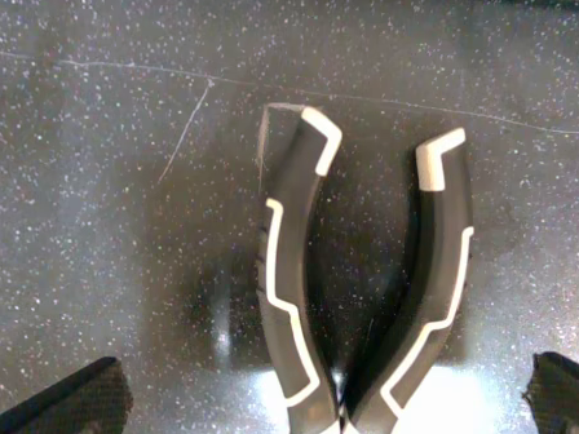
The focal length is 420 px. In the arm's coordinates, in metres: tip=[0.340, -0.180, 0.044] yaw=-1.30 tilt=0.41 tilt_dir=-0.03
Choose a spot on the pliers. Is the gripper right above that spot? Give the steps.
Pliers: at (370, 410)
Going straight down, the gripper lands at: (315, 359)
Gap right in the picture ≈ 0.015 m
Gap up in the picture ≈ -0.016 m
Picture right, in the arm's axes = (cos(yaw), sin(yaw)) = (cos(-1.30), sin(-1.30)) = (0.267, -0.964)
Picture up, in the arm's axes = (-sin(yaw), cos(yaw)) = (0.964, 0.267)
Move = gap right × picture right + gap up × picture up = 0.015 × (0.267, -0.964) + (-0.016) × (0.964, 0.267) = (-0.011, -0.019) m
Goal = tip + move = (0.340, -0.180) + (-0.011, -0.019) = (0.329, -0.199) m
Distance to move = √((-0.011)² + (-0.019)²) = 0.022 m
Lined up (within 0.02 m)? 0.022 ≥ 0.02, so no
